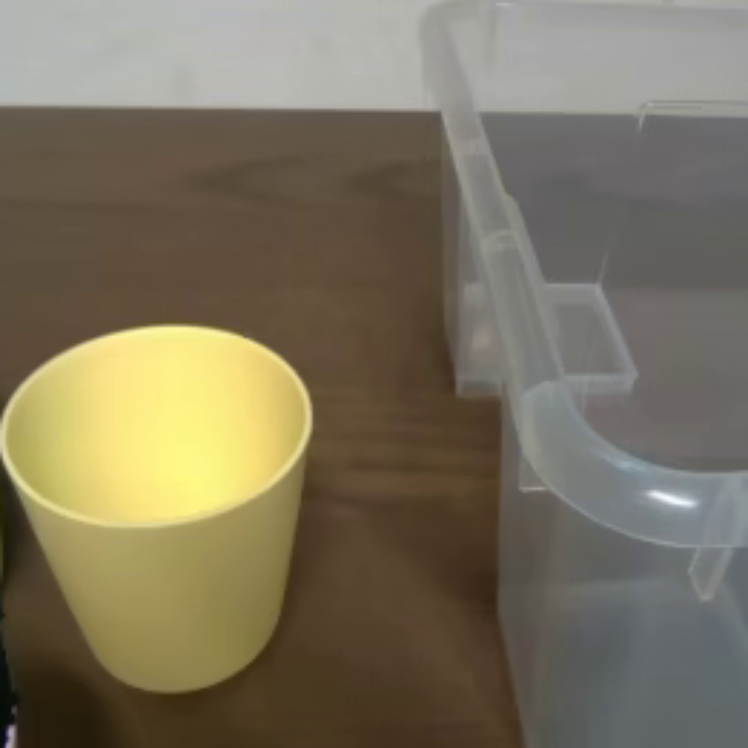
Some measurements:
Input: Which side border of the image, right or left, has more space between it and the yellow cup?
A) right
B) left
Output: A)
Input: Is there more horizontal room between the yellow cup and the left edge of the photo than between it and the right edge?
A) yes
B) no
Output: B)
